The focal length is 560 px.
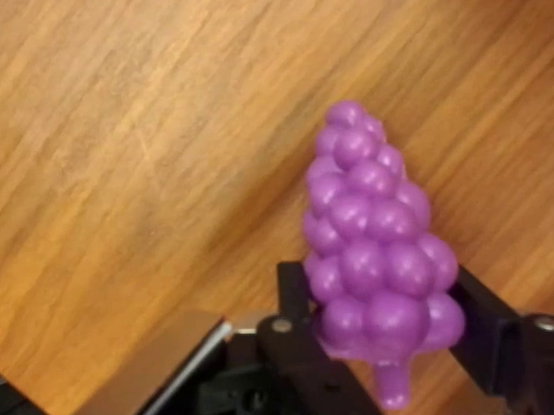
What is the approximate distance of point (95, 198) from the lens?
18.4 centimetres

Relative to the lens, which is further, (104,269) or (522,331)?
(104,269)

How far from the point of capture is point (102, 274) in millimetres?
186

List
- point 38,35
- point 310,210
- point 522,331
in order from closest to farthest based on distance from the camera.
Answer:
point 522,331, point 310,210, point 38,35

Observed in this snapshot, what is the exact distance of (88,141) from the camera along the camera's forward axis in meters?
0.182

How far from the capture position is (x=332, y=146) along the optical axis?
159 millimetres

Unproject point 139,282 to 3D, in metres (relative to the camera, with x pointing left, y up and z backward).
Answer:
(0.045, -0.025, -0.184)

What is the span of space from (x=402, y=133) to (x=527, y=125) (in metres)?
0.036

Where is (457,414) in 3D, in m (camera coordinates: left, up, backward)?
(-0.058, -0.066, -0.174)

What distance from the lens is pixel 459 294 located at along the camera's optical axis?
0.147m

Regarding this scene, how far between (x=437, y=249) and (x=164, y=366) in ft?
0.239

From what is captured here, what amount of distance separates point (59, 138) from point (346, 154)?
9.5cm

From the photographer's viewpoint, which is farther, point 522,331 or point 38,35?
point 38,35

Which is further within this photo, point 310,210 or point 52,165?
point 52,165

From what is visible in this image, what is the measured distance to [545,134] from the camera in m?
0.164

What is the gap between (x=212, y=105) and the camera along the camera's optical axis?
17.6 centimetres

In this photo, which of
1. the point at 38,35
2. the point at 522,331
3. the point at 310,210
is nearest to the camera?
the point at 522,331

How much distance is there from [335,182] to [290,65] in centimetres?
4.3

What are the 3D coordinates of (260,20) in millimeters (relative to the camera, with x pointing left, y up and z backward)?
(5, 57, -172)

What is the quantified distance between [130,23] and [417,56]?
88mm

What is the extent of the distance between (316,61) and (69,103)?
80mm

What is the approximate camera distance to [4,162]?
187 mm

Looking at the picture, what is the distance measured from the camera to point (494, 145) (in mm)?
166
